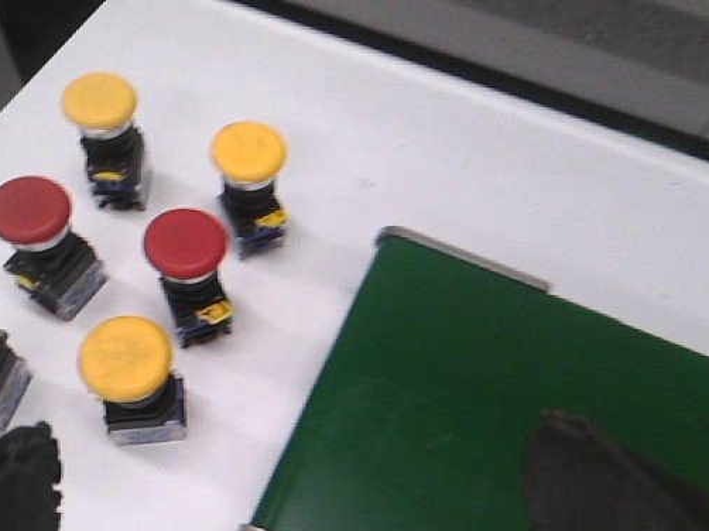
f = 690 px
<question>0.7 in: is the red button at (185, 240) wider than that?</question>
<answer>Yes.</answer>
